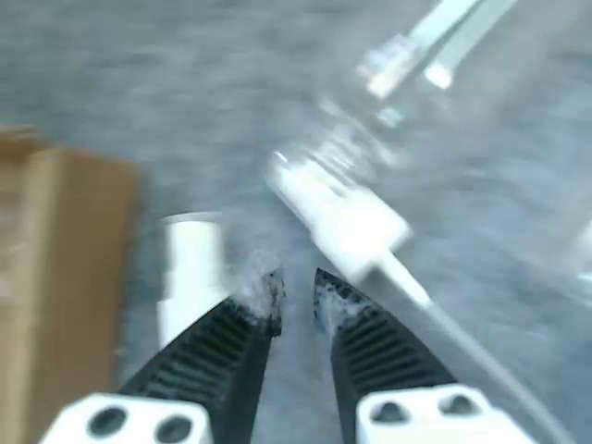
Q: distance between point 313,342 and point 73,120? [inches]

4.5 inches

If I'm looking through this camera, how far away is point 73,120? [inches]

5.9 inches

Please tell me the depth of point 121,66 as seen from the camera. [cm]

14.6 centimetres

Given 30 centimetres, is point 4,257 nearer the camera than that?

Yes

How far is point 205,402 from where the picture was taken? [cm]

8.2 centimetres

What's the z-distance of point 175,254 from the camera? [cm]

12.4 centimetres

